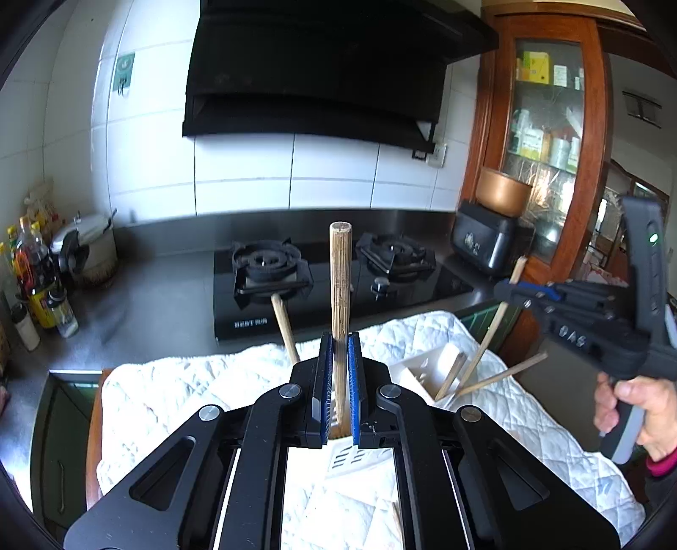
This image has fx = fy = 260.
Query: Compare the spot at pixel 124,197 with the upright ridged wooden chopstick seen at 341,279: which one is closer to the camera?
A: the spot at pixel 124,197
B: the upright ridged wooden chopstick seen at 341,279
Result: B
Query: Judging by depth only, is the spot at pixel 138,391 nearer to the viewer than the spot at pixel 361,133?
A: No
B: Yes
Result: B
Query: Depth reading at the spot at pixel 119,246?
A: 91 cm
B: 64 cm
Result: B
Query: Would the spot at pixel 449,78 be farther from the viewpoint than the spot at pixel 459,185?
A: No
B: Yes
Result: A
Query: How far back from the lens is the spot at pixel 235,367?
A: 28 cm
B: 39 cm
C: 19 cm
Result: B
